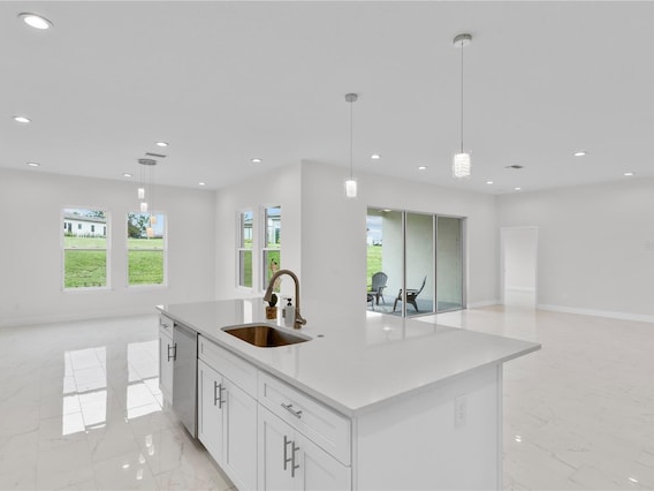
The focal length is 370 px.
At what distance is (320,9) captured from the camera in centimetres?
208

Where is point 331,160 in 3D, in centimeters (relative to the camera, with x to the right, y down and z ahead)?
(5, -126, 559)

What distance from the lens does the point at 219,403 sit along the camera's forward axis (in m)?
2.08

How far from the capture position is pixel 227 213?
7.75 m

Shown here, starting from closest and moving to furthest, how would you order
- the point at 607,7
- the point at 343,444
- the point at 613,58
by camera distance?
the point at 343,444 < the point at 607,7 < the point at 613,58

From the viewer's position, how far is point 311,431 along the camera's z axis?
1.41m

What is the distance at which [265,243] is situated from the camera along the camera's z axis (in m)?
6.72

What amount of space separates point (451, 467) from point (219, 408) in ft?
4.06

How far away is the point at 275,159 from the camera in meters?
5.49

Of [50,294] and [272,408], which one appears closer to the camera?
[272,408]

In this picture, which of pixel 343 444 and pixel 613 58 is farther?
pixel 613 58

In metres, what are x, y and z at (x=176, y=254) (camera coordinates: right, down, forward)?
(-3.16, 0.18, 7.78)

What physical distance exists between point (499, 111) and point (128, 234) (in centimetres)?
670

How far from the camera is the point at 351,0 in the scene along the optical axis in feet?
6.55

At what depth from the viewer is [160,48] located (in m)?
2.46

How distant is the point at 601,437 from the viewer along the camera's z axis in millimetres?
2723

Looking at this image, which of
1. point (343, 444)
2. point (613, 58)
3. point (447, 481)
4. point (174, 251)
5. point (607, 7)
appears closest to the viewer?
point (343, 444)

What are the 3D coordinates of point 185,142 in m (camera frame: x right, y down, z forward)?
(-1.76, -1.28, 4.62)

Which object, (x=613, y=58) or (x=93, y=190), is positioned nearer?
(x=613, y=58)

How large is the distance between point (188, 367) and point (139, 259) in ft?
18.8

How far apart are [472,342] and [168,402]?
2531mm

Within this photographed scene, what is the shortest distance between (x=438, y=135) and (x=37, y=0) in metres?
3.74

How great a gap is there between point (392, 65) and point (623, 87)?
6.51 feet
